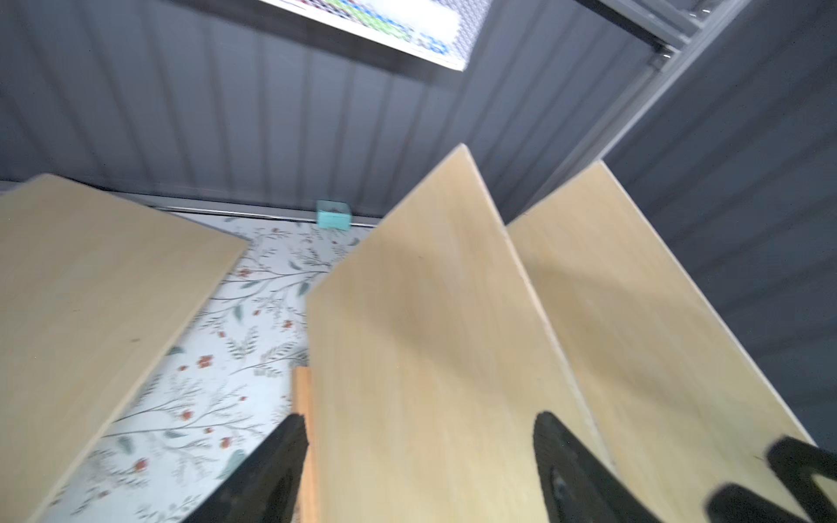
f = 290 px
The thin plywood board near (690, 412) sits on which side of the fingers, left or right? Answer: Right
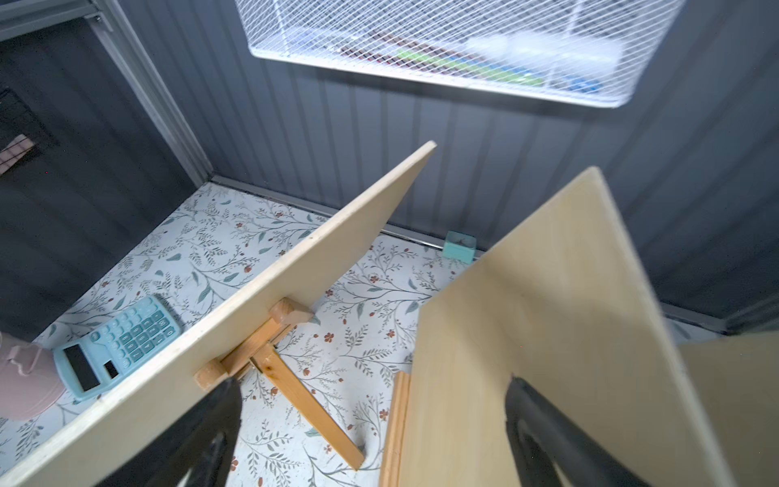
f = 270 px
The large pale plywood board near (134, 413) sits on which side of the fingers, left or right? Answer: Left
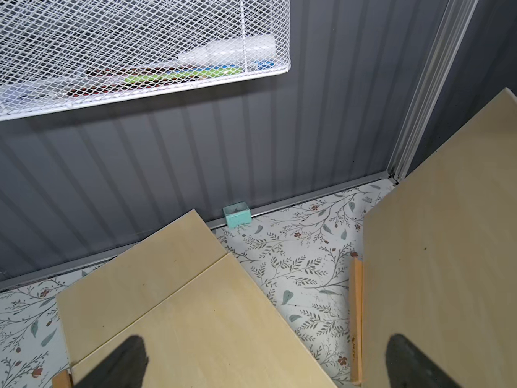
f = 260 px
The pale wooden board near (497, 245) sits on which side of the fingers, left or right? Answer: Right
